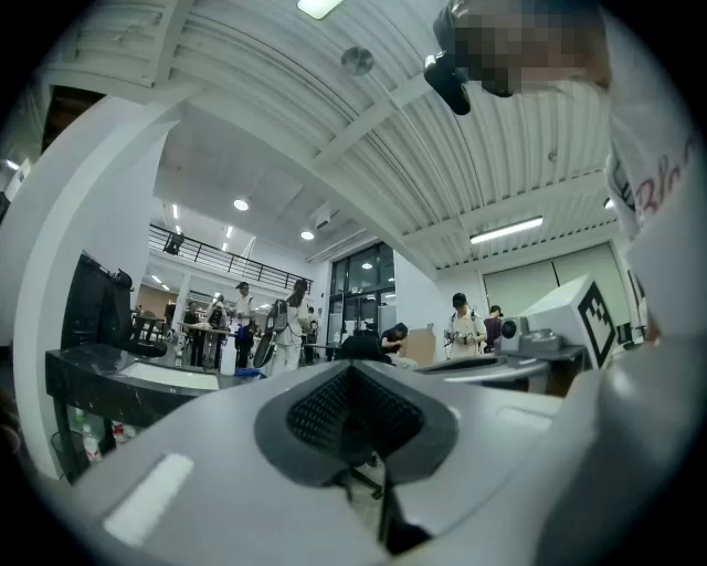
**Question:** Report the depth value at pixel 323,218. I need it in meters. Format: JSON
**Answer:** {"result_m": 5.15}

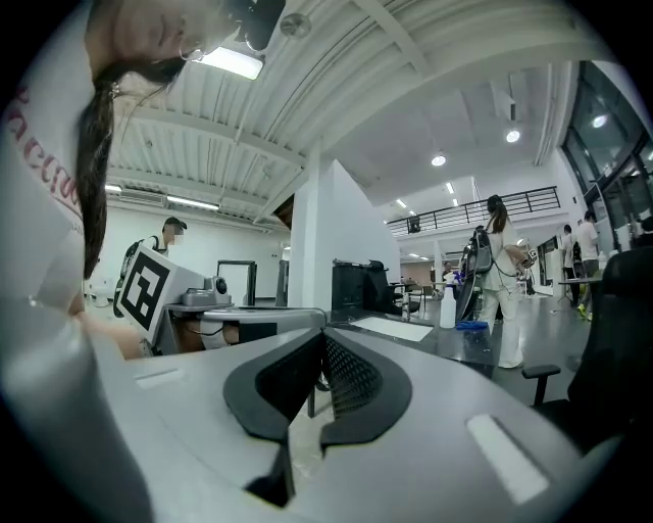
**Question:** Report the depth value at pixel 432,136. I need it in meters. Format: JSON
**Answer:** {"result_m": 3.49}

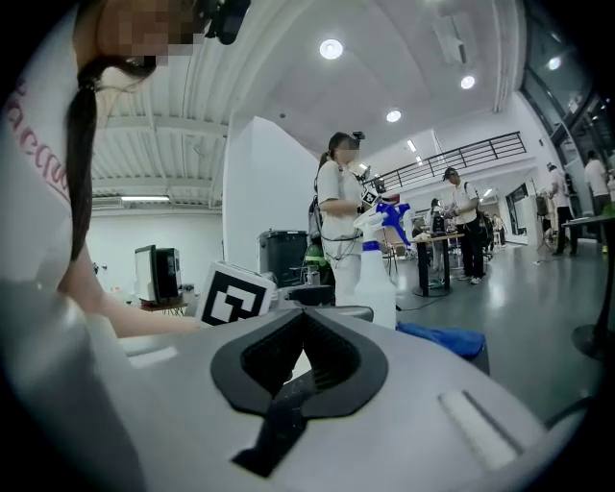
**Question:** Report the depth value at pixel 397,155. I need it in meters. Format: JSON
**Answer:** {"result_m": 5.02}

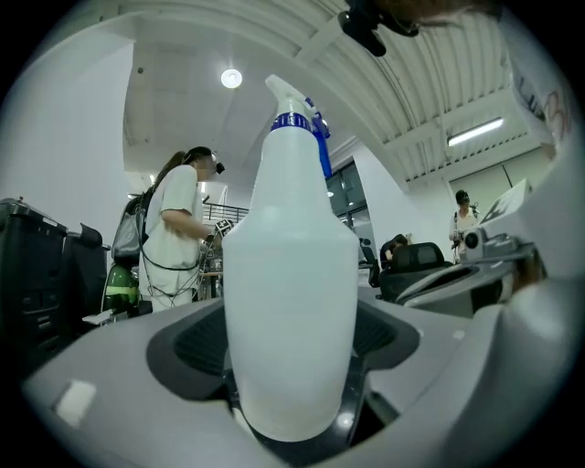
**Question:** Report the depth value at pixel 403,182. I need it in meters. Format: JSON
**Answer:** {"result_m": 2.53}

